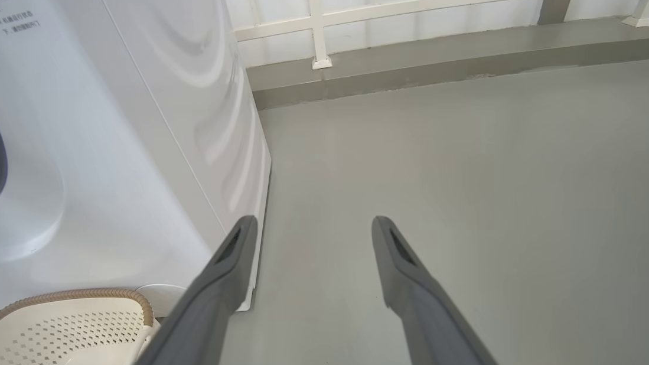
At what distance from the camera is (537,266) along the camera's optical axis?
1.521ft

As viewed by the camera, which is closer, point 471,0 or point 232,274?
point 232,274

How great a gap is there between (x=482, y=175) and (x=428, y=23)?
0.67 metres

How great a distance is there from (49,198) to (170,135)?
151 mm

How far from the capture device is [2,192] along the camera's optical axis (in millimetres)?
278

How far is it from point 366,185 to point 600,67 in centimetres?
81.2

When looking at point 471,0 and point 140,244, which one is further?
point 471,0

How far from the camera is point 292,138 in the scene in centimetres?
80.9

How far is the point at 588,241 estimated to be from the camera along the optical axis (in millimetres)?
479

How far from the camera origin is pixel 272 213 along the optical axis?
614mm

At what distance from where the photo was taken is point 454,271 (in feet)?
1.55

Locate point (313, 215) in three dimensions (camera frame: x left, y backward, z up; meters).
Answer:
(0.023, -0.595, -0.069)

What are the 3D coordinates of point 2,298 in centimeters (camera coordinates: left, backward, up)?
(49.5, -39.3, -18.0)

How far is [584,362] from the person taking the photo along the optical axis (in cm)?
36.4

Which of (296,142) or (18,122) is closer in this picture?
(18,122)

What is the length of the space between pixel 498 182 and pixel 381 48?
2.186 feet

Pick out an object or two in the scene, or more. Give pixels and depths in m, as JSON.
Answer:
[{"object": "basket", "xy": [46, 344], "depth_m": 0.410}, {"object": "white railing", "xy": [429, 0], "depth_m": 0.872}]

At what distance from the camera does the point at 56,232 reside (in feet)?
0.97
